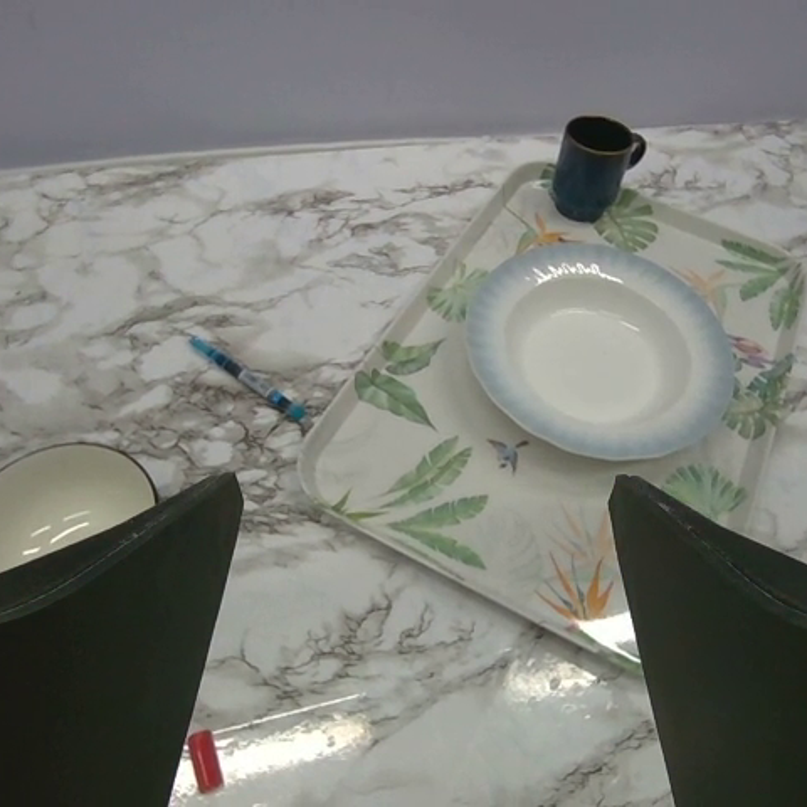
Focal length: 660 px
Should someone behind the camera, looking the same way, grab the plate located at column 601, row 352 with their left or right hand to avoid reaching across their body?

right

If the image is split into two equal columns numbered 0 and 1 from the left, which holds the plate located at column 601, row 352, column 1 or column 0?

column 1

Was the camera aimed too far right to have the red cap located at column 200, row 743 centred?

yes

